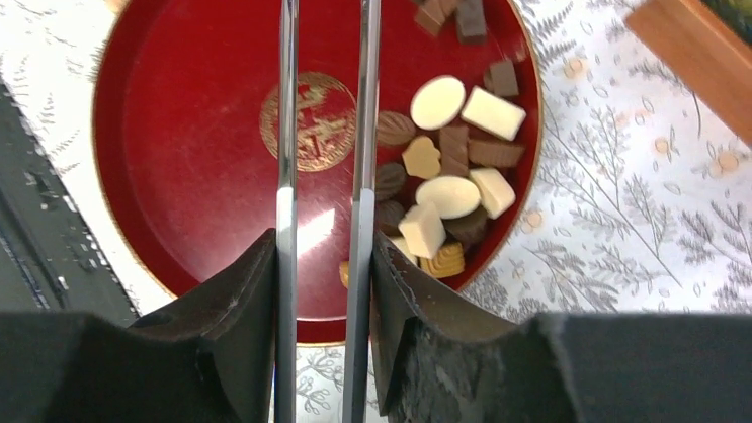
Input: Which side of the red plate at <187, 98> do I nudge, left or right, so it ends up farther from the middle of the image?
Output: right
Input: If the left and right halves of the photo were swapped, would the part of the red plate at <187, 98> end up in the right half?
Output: yes
